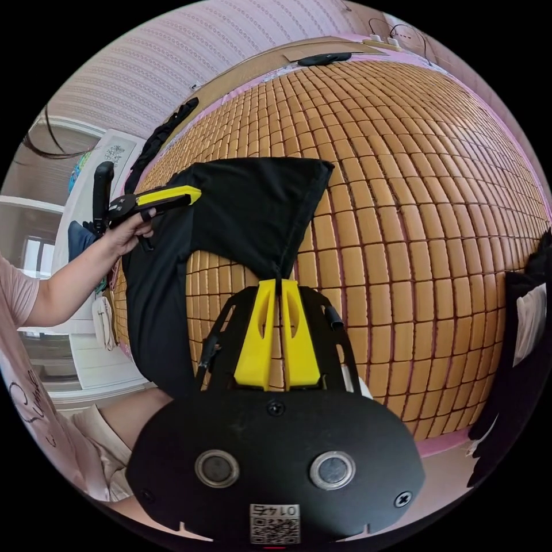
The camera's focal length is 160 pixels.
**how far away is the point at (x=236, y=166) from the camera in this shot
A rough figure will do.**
~0.22 metres.

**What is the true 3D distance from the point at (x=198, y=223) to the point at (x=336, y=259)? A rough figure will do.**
~0.23 metres.

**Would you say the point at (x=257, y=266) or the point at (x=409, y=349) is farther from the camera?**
The point at (x=257, y=266).

